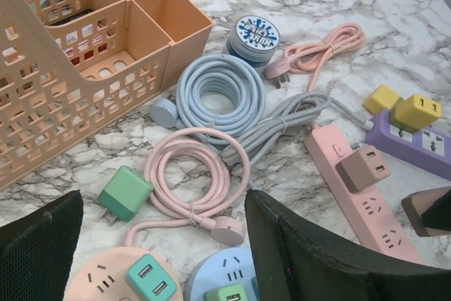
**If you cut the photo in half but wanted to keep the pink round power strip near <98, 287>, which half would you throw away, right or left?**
right

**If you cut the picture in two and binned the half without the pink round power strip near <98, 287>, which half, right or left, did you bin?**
right

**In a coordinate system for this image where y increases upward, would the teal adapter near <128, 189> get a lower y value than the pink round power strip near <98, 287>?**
no

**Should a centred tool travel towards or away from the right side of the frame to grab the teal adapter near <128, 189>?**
away from

